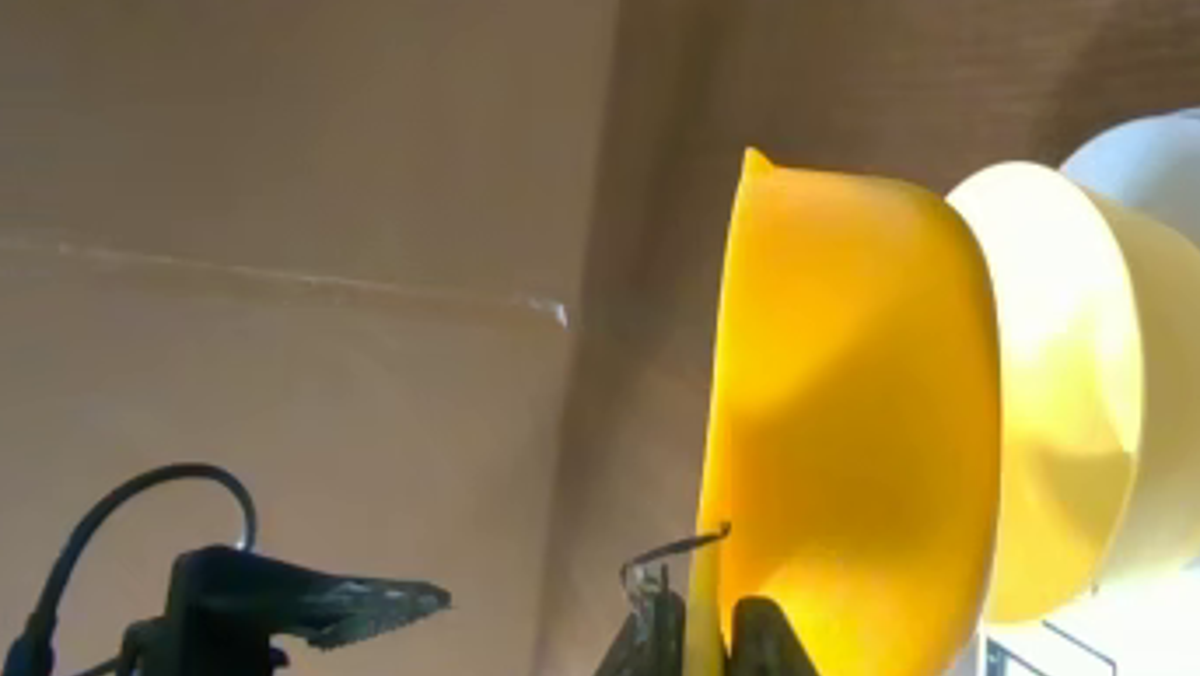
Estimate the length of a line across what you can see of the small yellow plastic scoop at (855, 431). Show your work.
Physical size ≈ 3.0 cm
Opposite edges: (712, 416), (994, 446)
Size in the image = √((994 − 712)² + (446 − 416)²) = 284 px
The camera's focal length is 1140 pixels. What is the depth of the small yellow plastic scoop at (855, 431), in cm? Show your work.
Distance = focal length × physical size ÷ size in the image = 1140 × 3.0 ÷ 284 = 12.0 cm
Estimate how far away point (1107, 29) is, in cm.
40.3
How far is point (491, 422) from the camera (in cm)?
107.6
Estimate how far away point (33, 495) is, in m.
0.968
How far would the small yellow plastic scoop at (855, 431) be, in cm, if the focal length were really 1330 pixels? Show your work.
Distance = focal length × physical size ÷ size in the image = 1330 × 3.0 ÷ 284 = 14.0 cm
